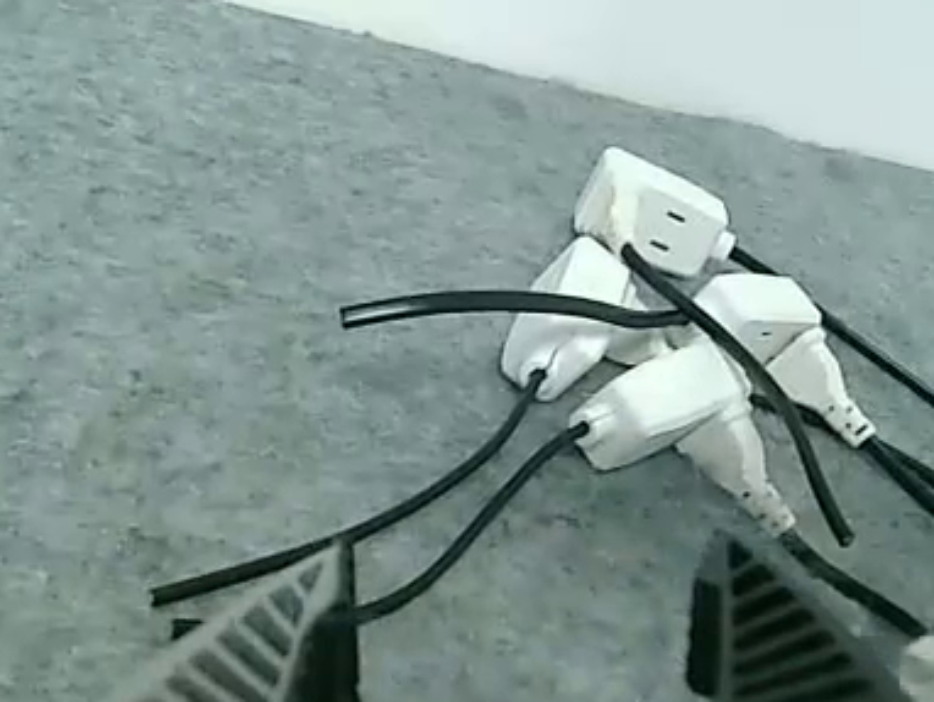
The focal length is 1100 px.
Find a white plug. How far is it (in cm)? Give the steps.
Location: (641, 204)
Endpoints: (588, 184), (728, 254)
Span in pixels = √((728 - 588)² + (254 - 184)²) = 157 px
Real span ≈ 5.8 cm
Depth = focal length × real span / span in pixels = 1100 × 5.8 / 157 = 40.6 cm
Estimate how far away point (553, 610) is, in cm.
27.1
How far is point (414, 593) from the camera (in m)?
0.258
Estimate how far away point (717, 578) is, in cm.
11.7
